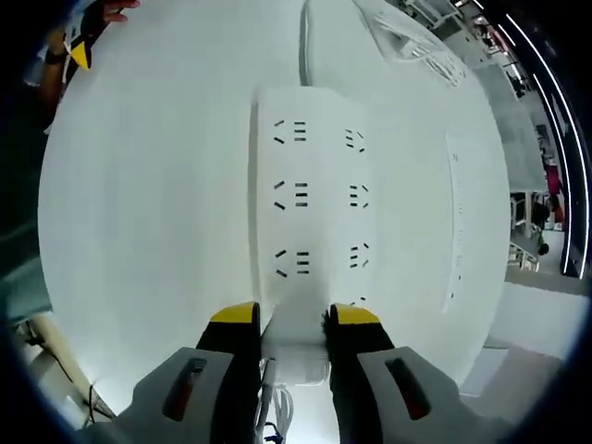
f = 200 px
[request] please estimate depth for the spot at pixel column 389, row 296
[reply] 0.187 metres
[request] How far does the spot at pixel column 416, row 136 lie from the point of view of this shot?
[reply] 0.197 metres
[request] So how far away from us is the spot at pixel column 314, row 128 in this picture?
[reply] 0.129 metres
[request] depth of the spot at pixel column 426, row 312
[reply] 0.212 metres
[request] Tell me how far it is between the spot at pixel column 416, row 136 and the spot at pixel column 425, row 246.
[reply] 0.139 metres
